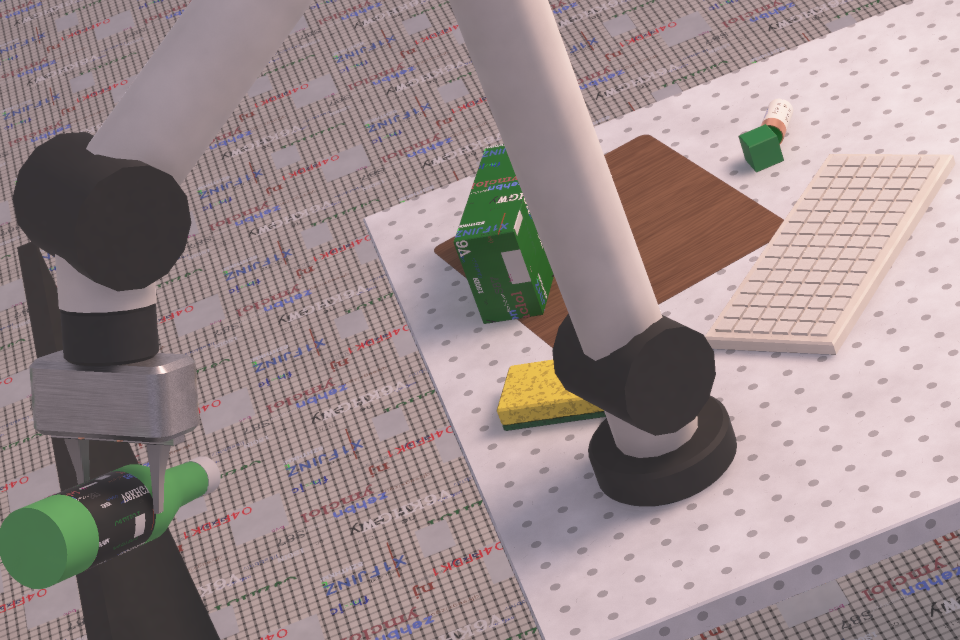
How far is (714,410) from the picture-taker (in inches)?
93.92

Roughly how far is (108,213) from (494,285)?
70.2 centimetres

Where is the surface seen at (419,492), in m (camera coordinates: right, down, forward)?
(-0.087, 0.249, 4.058)

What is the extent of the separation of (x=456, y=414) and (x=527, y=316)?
0.149 m

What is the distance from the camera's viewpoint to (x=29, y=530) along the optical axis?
2.003 m

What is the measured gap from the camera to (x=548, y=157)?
7.214 ft

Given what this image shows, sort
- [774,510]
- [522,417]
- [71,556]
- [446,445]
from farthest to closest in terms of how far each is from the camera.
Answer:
1. [446,445]
2. [522,417]
3. [774,510]
4. [71,556]

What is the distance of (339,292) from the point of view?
460.5 centimetres

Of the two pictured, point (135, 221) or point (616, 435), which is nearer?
point (135, 221)

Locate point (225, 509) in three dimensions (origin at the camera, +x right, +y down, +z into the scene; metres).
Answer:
(-0.379, 0.282, 4.177)

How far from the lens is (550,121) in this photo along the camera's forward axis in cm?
218.3

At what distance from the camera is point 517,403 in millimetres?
2507

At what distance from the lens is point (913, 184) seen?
2.621m

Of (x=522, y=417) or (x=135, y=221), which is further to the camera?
(x=522, y=417)

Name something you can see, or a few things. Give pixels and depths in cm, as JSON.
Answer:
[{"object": "block", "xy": [761, 148], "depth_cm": 274.9}, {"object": "battery", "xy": [778, 117], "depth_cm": 278.9}]

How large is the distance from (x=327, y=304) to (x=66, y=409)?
2.510 meters

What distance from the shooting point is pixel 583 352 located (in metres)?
2.330

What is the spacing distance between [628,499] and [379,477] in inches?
70.19
